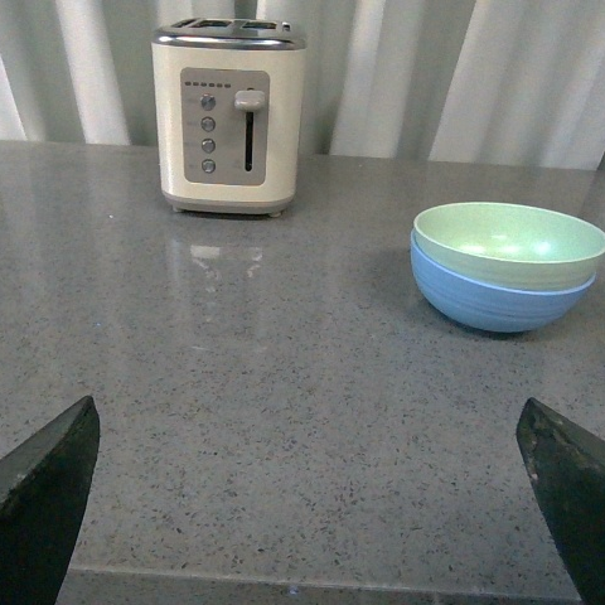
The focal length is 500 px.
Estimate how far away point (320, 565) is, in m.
0.22
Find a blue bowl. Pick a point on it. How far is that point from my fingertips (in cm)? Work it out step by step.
Where the fingertips would meet: pixel (300, 416), depth ≈ 10.2 cm
Blue bowl: pixel (474, 303), depth ≈ 35.0 cm
Forward = object depth - fingertip depth = 35.0 - 10.2 = 24.8 cm
Right of the fingertips ≈ 14.3 cm
Down from the fingertips ≈ -2.6 cm
Distance = sqrt(forward^2 + right^2 + down^2) = sqrt(24.8^2 + 14.3^2 + (-2.6)^2) = 28.7 cm
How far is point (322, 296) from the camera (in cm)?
42.8
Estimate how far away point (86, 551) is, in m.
0.22
